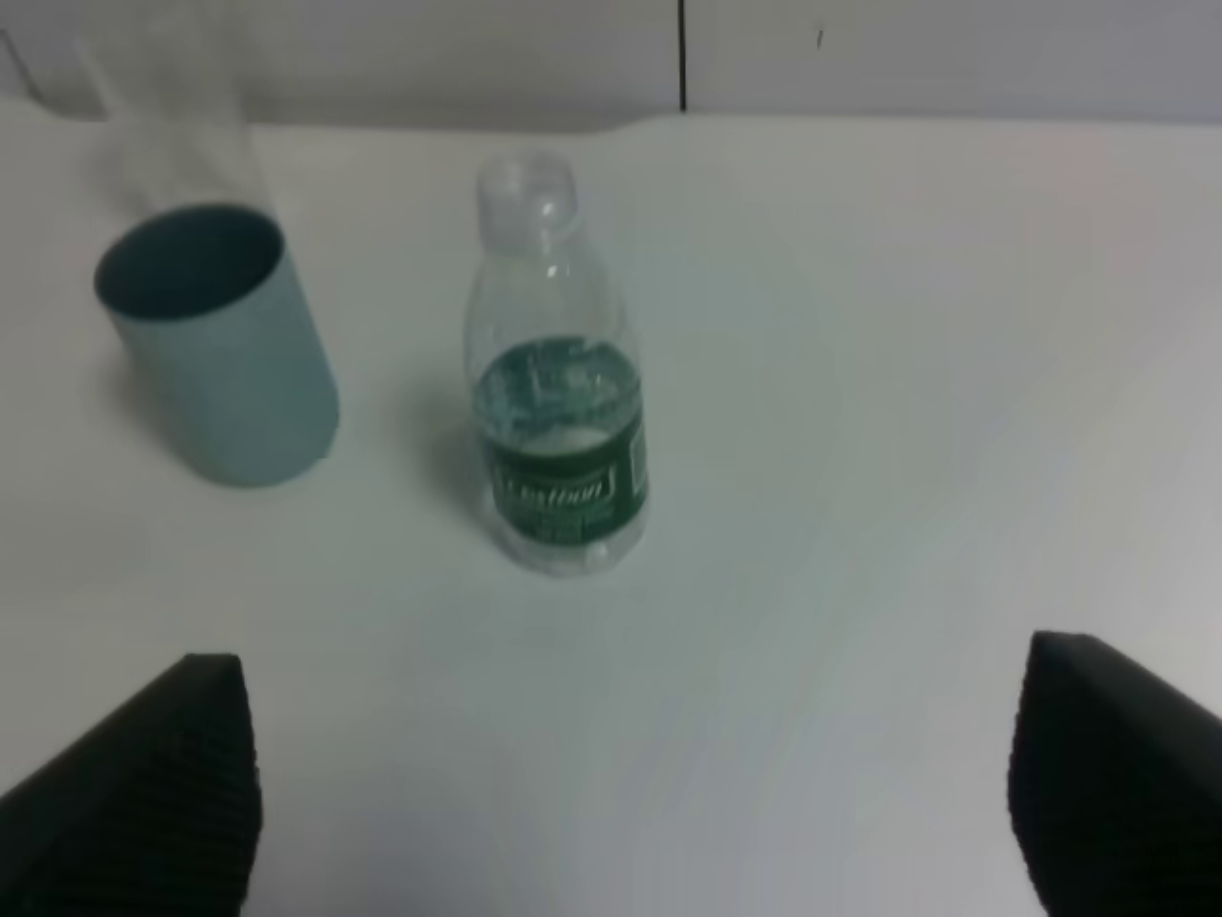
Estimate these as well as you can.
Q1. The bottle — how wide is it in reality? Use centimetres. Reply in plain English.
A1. Something like 6 cm.

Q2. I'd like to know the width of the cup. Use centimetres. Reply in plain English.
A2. Maybe 7 cm.

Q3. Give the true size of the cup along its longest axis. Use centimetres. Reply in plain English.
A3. Roughly 11 cm.

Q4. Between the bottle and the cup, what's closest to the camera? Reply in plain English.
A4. I'd say the bottle.

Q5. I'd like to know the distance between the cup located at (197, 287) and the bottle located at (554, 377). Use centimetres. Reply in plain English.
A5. Around 18 cm, point to point.

